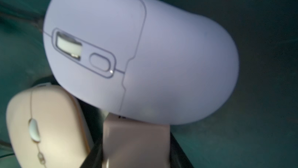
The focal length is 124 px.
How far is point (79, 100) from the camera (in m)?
0.10
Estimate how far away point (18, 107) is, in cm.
8.3
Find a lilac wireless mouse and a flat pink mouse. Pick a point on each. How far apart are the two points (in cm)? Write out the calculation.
Lilac wireless mouse: pixel (138, 53), depth ~ 5.6 cm
Flat pink mouse: pixel (46, 129), depth ~ 8.0 cm
Offset in the image plane ~ 7.2 cm
Depth offset = 8.0 - 5.6 = 2.4 cm
Distance = sqrt(offset in the image plane**2 + depth offset**2) = sqrt(7.2**2 + 2.4**2) = 7.6 cm
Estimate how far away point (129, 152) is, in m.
0.07
